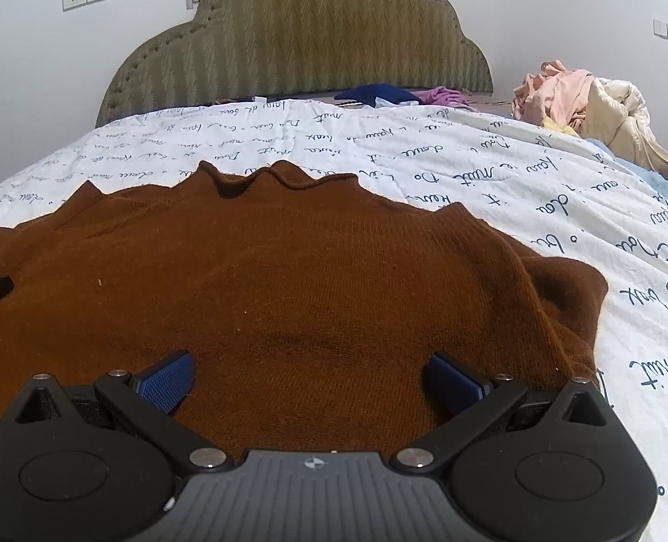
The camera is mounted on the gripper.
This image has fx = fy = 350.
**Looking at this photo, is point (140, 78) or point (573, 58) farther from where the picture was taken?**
Point (573, 58)

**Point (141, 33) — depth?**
83.6 centimetres

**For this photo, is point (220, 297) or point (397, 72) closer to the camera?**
Point (220, 297)

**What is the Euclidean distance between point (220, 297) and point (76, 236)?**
15.5 centimetres

